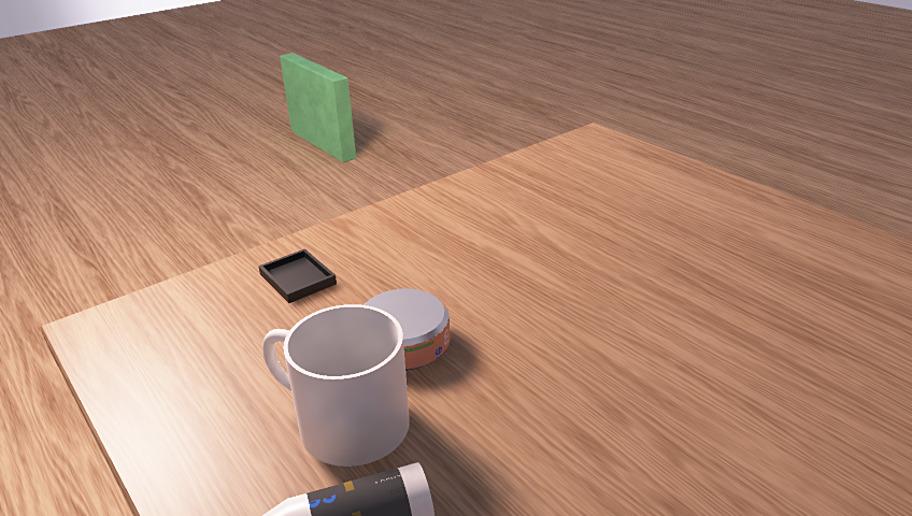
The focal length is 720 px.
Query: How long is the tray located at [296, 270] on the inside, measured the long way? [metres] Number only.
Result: 0.062
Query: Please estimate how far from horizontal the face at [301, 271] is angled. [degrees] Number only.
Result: 0
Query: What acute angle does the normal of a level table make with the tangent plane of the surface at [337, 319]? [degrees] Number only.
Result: 0
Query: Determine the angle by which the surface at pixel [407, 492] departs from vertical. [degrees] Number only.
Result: 62
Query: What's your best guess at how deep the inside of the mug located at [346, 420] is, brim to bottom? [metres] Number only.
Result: 0.080
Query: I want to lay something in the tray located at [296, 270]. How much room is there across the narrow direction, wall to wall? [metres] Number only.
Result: 0.049
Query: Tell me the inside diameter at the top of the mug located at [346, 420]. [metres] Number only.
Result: 0.082
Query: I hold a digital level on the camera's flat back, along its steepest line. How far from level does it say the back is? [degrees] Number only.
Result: 58
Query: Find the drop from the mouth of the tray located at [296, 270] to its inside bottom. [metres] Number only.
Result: 0.008
